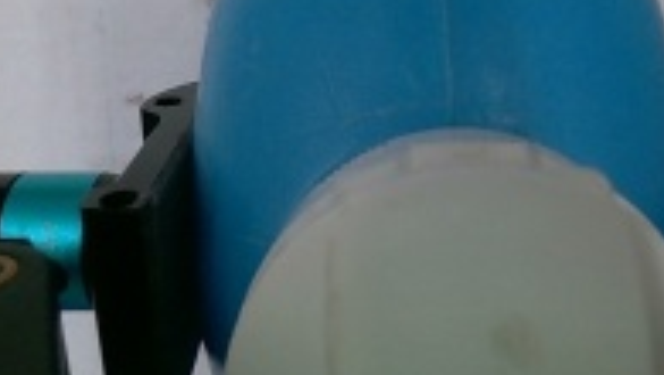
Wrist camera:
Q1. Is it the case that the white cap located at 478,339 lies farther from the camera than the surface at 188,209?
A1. Nope.

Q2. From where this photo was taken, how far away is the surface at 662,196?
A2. 8.5 centimeters.

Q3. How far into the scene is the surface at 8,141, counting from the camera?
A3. 26.8 centimeters.

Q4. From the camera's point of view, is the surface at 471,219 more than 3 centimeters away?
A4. Yep.

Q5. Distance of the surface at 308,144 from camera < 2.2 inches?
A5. Nope.

